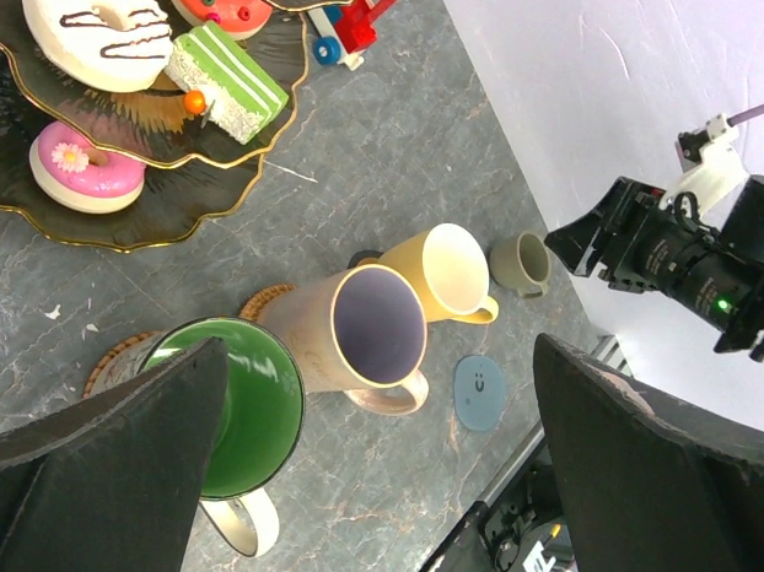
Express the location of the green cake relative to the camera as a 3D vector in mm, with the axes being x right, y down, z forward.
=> (-98, -120, 301)
